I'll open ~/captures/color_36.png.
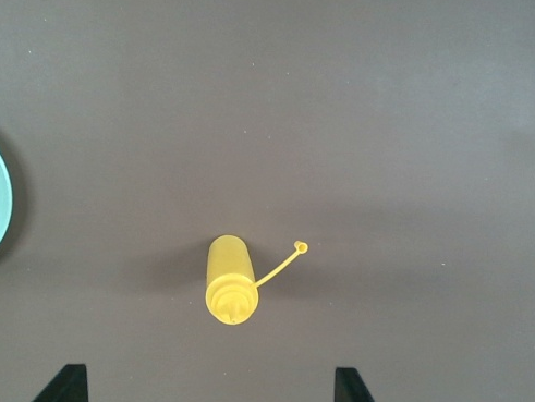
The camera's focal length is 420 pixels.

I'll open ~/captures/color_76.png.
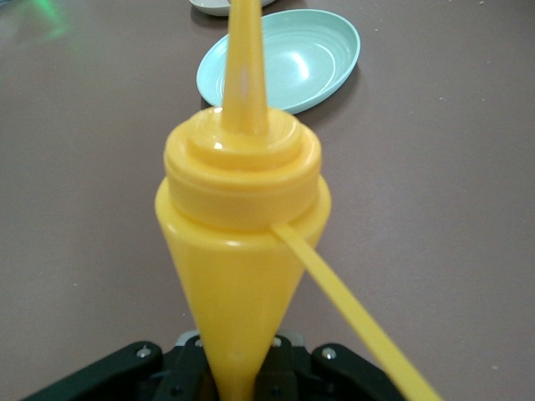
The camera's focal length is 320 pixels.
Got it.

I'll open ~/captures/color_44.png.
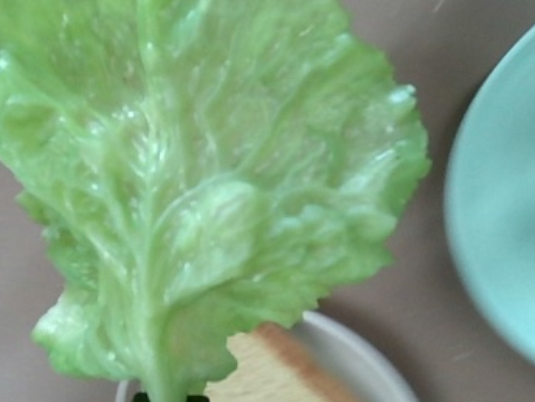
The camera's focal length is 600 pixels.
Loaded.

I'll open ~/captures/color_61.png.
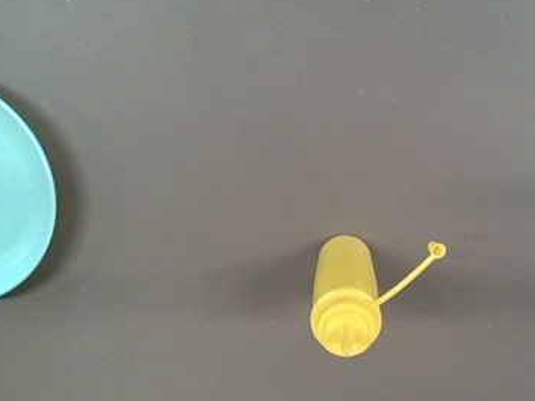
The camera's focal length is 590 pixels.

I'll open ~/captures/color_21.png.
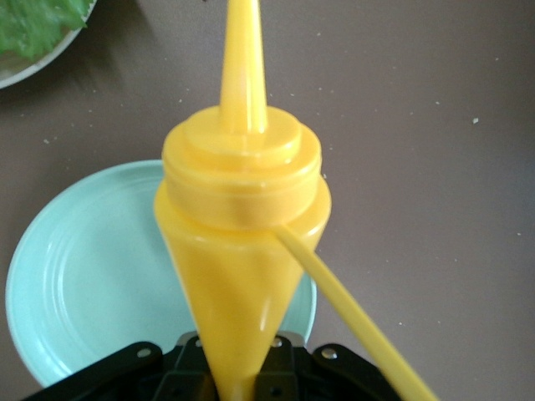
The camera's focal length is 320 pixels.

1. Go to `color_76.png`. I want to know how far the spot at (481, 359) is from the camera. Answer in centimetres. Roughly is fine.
20
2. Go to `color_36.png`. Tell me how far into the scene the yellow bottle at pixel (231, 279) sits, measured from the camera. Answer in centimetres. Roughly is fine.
37
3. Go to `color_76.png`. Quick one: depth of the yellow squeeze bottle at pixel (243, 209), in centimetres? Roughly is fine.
10
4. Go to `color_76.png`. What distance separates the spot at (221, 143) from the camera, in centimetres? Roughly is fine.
11
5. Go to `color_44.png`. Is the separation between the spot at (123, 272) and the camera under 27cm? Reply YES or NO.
YES
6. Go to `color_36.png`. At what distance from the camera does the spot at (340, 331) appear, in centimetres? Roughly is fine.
55
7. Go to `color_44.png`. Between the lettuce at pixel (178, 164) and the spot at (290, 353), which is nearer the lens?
lettuce at pixel (178, 164)
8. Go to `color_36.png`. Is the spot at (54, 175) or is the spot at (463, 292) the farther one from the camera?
spot at (463, 292)
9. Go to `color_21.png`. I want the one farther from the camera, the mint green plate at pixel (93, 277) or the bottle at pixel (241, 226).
mint green plate
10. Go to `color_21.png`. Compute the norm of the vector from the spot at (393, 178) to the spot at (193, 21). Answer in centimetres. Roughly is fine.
18
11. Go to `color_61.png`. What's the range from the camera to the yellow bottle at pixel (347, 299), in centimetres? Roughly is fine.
38
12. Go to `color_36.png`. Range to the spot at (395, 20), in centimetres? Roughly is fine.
49
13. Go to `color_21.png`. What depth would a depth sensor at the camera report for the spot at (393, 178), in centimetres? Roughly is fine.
25
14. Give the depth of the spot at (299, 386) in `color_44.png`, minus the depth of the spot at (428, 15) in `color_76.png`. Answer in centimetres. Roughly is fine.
-7
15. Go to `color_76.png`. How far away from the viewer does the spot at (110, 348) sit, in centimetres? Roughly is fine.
26
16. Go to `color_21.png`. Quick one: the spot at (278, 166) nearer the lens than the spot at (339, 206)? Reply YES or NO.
YES
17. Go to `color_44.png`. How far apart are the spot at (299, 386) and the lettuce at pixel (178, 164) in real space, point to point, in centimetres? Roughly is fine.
24
